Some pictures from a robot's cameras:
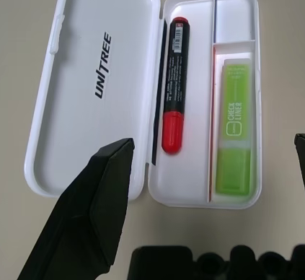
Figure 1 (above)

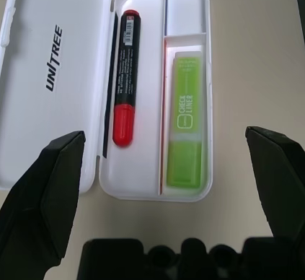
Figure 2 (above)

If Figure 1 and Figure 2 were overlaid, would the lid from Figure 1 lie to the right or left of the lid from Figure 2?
Right

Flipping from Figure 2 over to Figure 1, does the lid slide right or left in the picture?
Right

